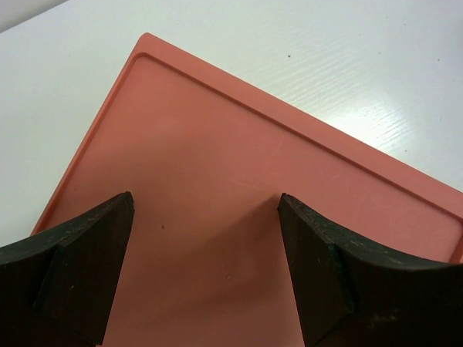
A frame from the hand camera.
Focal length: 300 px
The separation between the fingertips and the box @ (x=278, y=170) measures 1.6 inches.
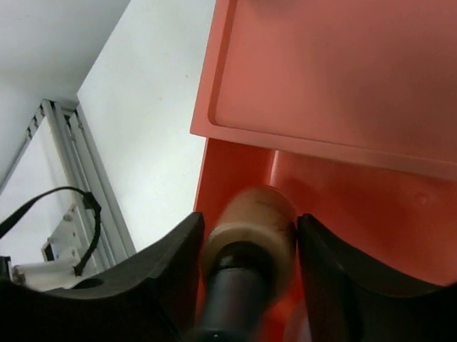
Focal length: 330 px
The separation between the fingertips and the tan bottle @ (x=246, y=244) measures 1.3 inches.
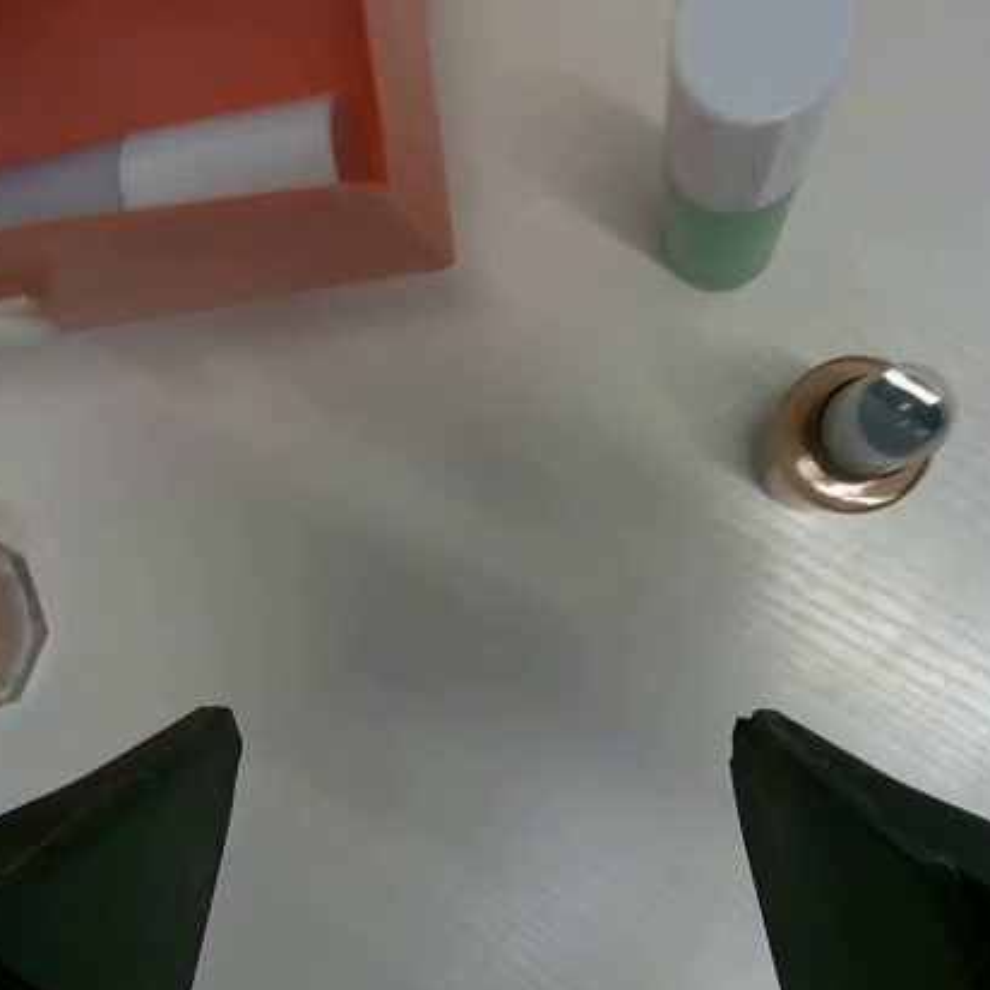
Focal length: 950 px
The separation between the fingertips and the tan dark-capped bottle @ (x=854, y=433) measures 3.6 inches.
